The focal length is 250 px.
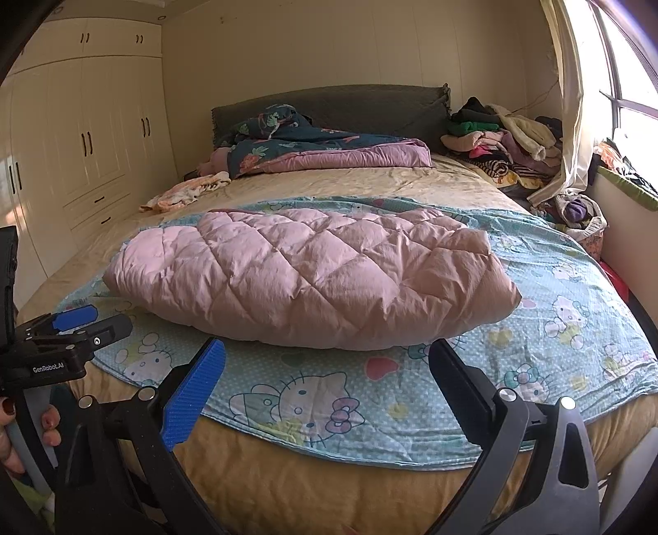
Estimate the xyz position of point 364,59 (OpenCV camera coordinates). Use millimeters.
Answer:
(342, -1893, 1678)

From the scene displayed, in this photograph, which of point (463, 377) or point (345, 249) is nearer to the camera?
point (463, 377)

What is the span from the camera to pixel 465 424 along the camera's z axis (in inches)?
2.73

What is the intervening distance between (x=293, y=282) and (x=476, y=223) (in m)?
0.515

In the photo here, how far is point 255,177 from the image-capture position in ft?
4.407

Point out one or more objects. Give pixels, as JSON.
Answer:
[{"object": "cream wardrobe", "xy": [82, 136]}]

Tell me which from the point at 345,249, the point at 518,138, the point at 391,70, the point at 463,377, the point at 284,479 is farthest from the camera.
the point at 391,70

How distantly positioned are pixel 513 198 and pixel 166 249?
1878mm

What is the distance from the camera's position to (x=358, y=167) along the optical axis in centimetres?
128.6

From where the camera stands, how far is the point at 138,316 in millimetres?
339

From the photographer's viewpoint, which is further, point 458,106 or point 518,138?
point 458,106

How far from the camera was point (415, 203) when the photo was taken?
64.4 centimetres

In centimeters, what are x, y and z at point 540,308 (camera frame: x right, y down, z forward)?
(32.1, 5.9, 27.5)

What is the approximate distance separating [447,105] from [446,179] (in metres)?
1.263

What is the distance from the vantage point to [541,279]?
33.9 cm

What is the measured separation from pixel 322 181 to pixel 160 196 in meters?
0.981

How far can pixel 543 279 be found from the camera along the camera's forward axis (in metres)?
0.341

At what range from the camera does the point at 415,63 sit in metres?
1.619
